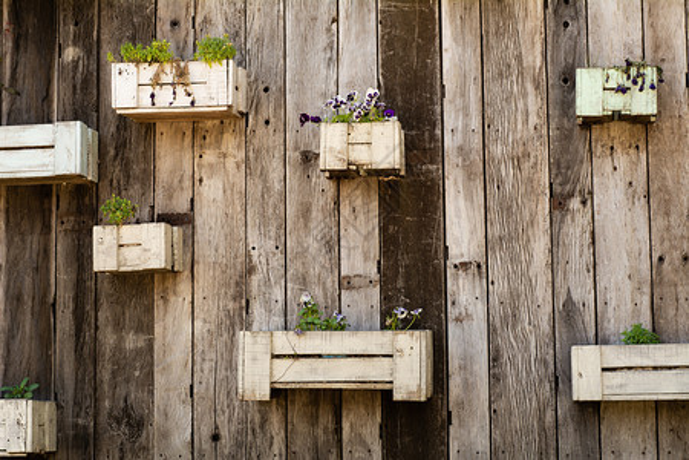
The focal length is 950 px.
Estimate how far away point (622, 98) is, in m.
3.395
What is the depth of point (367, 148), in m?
3.438
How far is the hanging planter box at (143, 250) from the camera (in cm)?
355.1
